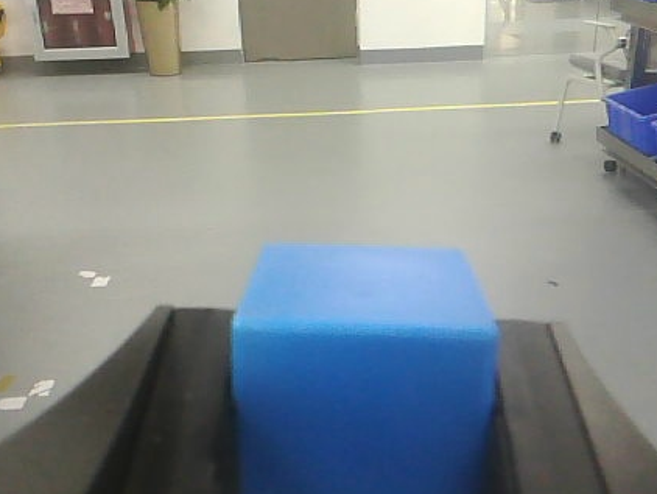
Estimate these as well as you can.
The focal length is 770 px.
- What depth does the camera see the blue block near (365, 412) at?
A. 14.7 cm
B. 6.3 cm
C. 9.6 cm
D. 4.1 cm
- C
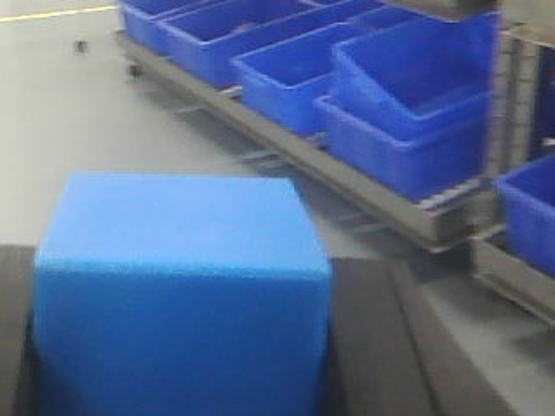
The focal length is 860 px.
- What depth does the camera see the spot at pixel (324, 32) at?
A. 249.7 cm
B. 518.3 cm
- A
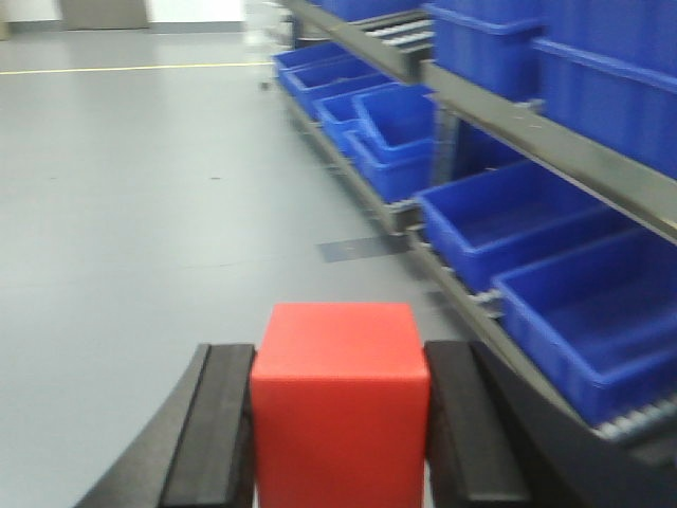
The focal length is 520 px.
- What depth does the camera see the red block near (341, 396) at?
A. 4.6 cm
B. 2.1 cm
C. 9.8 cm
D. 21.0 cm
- C
